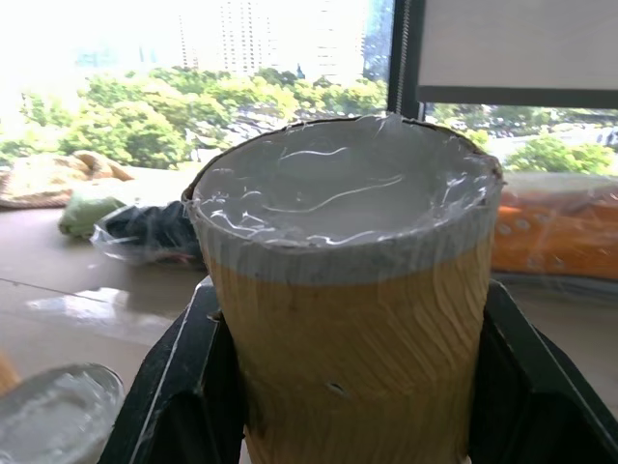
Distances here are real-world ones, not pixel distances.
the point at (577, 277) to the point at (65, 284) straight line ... 16.7 in
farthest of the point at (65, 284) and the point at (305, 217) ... The point at (65, 284)
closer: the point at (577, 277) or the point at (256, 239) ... The point at (256, 239)
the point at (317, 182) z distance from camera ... 2.8 in
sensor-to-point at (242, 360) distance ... 2.6 in
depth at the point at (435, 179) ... 2.6 in
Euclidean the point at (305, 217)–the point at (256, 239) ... 0.4 in
